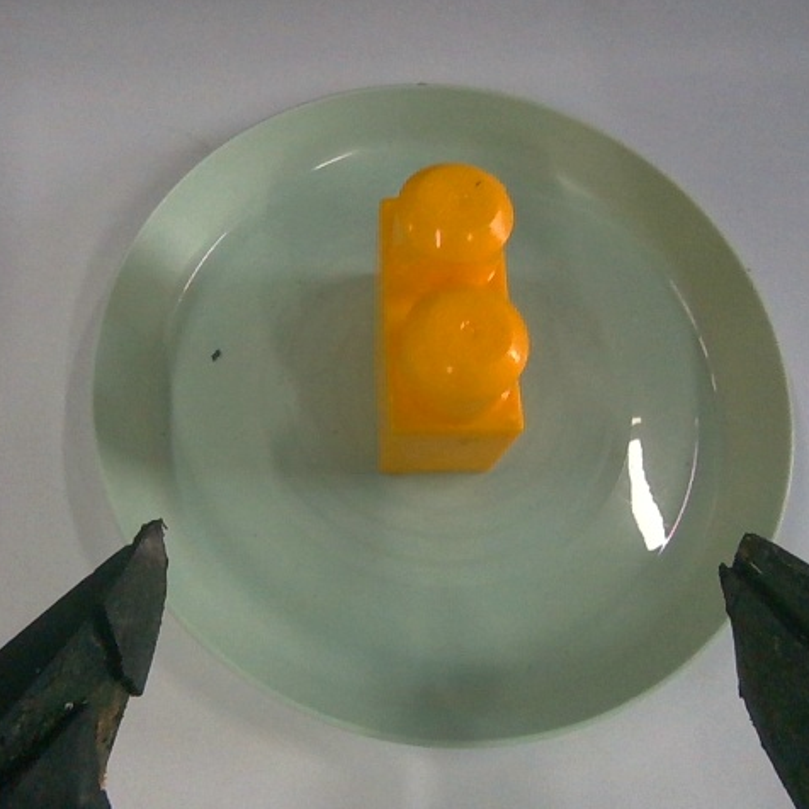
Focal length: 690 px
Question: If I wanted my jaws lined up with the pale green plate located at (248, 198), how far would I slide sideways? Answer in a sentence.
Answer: The off-center distance of the pale green plate located at (248, 198) from the gripper centerline is 4.8cm to the left.

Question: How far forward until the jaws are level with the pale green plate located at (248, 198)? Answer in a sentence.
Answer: The fingertips would come level with the pale green plate located at (248, 198) after a forward move of 14.2cm.

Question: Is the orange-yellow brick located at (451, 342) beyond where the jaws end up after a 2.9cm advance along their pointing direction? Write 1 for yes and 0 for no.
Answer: 1

